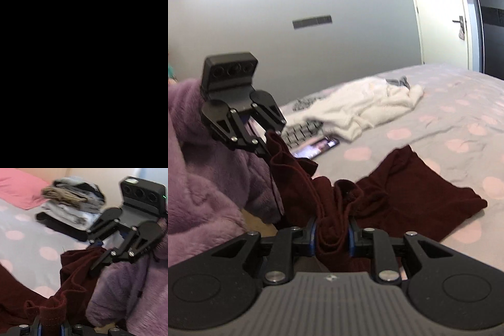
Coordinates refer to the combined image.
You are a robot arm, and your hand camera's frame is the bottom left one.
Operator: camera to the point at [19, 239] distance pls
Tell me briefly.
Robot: The camera depth at the point at [19, 239] is 21 inches.
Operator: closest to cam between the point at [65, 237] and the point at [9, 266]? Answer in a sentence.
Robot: Comparing the point at [65, 237] and the point at [9, 266], the smaller distance from the camera belongs to the point at [9, 266].
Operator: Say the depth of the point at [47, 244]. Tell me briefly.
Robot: The camera depth at the point at [47, 244] is 23 inches.
